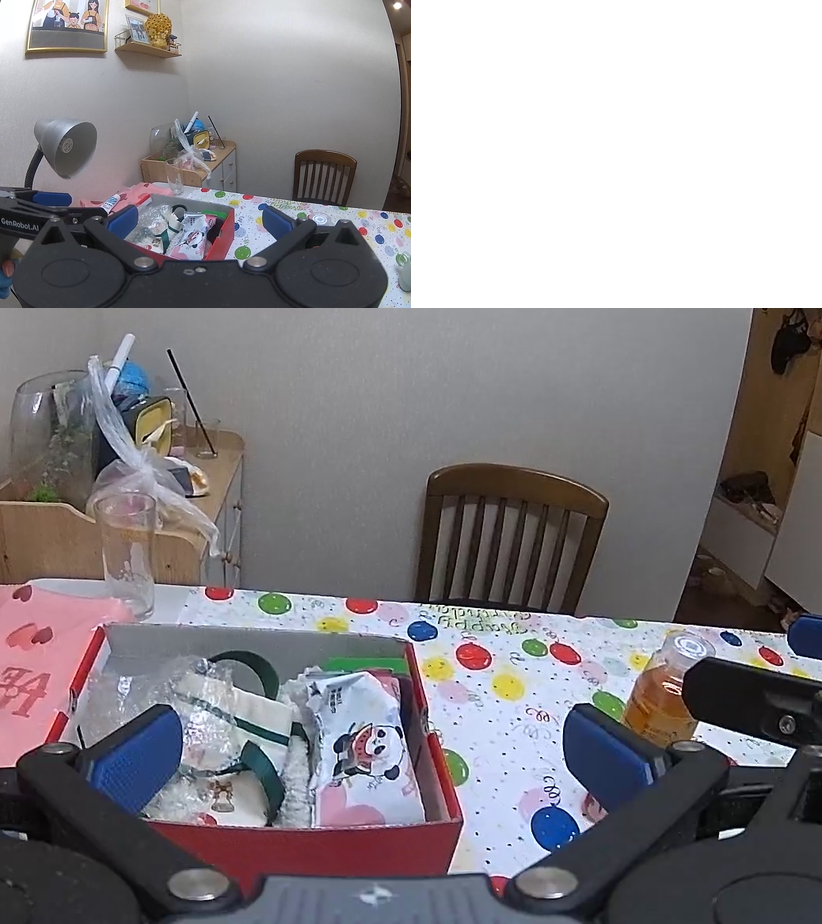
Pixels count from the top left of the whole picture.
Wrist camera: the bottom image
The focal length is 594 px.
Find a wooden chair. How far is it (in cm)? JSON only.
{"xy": [510, 539], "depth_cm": 142.7}
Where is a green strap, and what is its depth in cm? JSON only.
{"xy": [262, 772], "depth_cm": 37.2}
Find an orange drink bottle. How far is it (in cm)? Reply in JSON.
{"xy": [669, 692], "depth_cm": 39.9}
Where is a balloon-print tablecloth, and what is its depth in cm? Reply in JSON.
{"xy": [499, 674], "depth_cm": 65.6}
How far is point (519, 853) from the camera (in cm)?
42.8
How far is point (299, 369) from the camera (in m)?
1.222
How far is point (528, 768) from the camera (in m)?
0.520
